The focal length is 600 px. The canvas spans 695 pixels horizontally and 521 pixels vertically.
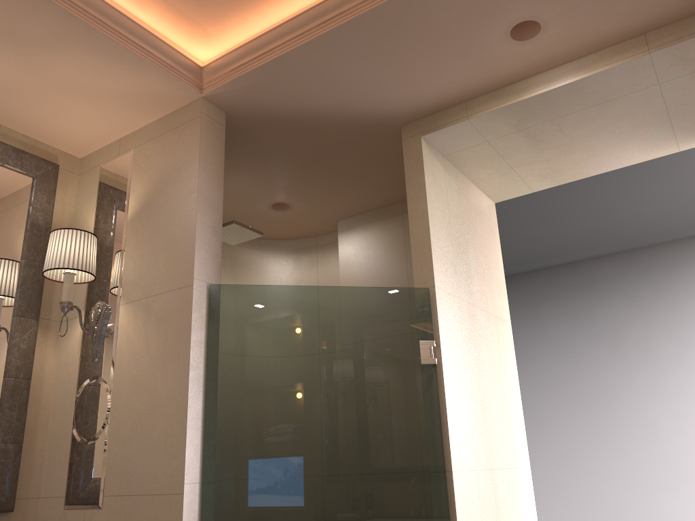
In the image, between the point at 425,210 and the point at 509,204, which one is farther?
the point at 509,204

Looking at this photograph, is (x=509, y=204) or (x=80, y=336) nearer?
(x=80, y=336)

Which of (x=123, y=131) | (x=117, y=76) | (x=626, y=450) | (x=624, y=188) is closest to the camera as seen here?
(x=117, y=76)

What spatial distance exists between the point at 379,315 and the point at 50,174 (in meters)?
3.82

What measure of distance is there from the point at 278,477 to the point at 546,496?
84.1 inches

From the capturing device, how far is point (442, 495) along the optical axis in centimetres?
477

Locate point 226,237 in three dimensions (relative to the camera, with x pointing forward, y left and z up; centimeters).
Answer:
(277, 56, 11)

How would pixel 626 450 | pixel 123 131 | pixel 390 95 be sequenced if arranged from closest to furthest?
pixel 390 95
pixel 123 131
pixel 626 450

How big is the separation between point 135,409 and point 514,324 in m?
3.49

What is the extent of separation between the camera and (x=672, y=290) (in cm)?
423

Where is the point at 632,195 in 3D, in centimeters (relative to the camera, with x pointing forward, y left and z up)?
(354, -168, 39)

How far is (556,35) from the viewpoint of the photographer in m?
1.97

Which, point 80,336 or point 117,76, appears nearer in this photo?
point 117,76

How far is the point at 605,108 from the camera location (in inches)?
88.5

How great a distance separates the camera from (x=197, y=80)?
217cm

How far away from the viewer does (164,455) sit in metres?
1.84

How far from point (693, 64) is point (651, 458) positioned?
298 centimetres

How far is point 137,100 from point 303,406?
3.74 m

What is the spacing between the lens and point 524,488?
8.14ft

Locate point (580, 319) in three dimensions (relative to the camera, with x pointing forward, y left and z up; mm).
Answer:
(4534, -1756, -447)

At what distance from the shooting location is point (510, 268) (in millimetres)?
4765

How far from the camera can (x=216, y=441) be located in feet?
16.3

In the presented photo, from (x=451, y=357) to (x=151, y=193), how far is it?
49.4 inches
